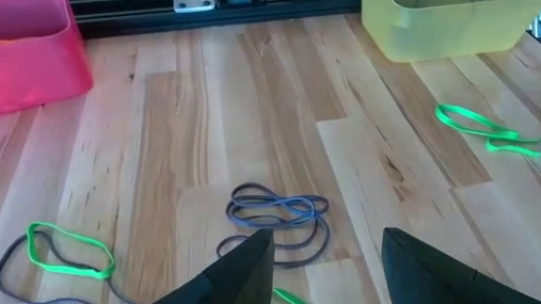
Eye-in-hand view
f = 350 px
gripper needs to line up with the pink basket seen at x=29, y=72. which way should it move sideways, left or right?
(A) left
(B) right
(A)
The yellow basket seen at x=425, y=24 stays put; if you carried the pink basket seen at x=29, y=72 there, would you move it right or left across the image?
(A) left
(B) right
(B)
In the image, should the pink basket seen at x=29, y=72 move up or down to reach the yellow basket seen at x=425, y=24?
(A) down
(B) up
(B)
